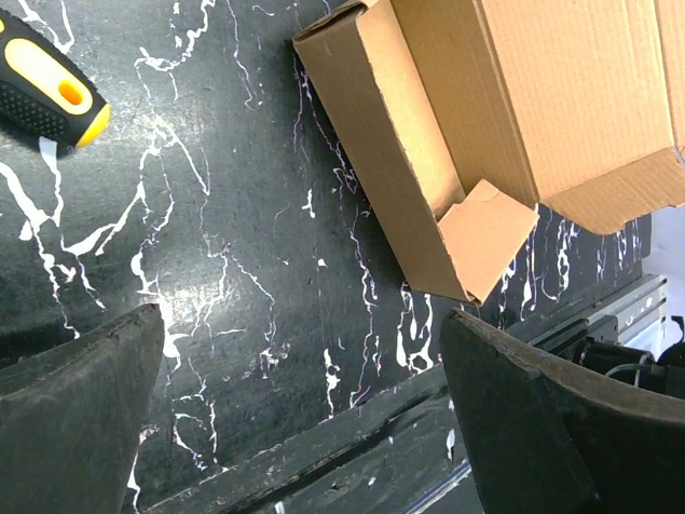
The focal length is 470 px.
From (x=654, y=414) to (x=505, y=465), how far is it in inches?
1.69

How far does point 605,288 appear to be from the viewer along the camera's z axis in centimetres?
58.1

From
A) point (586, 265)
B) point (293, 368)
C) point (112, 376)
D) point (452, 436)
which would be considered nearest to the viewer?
point (112, 376)

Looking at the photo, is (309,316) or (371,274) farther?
(371,274)

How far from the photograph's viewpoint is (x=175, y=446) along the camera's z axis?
0.22 meters

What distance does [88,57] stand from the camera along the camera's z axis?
0.18m

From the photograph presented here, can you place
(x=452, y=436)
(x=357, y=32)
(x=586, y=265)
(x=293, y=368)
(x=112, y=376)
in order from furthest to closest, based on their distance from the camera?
(x=586, y=265) > (x=452, y=436) > (x=293, y=368) > (x=357, y=32) > (x=112, y=376)

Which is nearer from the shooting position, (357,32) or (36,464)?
(36,464)

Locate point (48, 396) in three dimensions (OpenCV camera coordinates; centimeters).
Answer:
(-5.4, 2.5, 8.0)

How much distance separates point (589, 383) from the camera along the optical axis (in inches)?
3.52

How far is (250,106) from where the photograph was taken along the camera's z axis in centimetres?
23.5

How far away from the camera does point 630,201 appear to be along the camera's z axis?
309 millimetres

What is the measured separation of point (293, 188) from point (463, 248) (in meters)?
0.12

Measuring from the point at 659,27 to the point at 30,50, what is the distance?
0.33 m

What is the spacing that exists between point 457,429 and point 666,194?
0.740 ft

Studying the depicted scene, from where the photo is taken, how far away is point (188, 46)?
0.21m

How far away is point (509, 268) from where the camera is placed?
1.379 ft

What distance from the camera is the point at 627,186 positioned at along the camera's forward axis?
1.040ft

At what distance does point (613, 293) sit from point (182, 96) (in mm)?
577

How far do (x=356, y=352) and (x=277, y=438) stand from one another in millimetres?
73

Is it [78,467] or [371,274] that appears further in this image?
[371,274]

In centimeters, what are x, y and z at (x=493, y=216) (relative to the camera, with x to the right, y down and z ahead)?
(10.3, -2.8, 32.8)

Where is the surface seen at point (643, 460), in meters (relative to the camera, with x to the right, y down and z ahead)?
(0.039, 0.027, 0.063)
